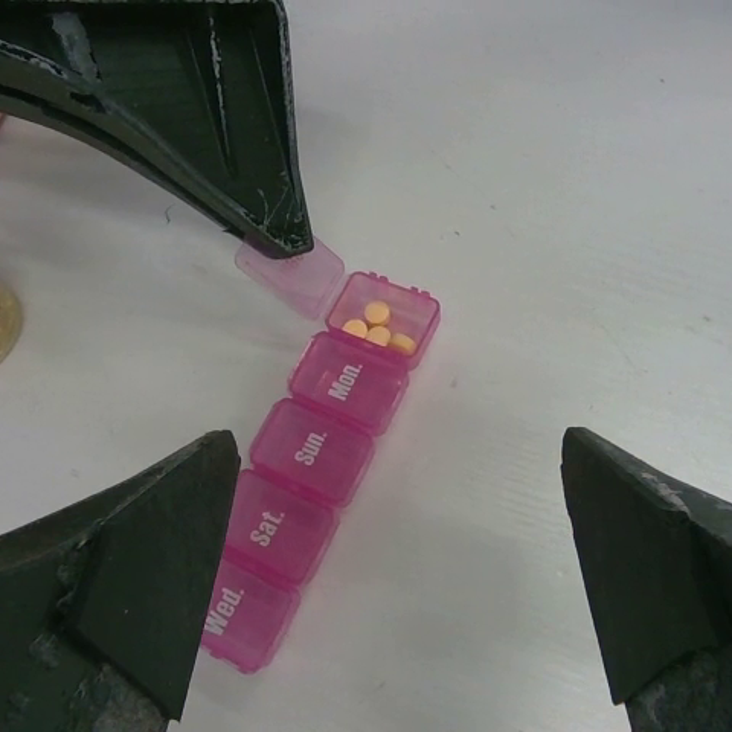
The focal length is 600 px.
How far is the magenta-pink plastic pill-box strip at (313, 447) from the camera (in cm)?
20.5
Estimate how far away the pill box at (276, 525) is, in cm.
18.4
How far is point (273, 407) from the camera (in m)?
0.215
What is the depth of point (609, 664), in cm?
11.6
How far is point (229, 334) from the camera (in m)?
0.250
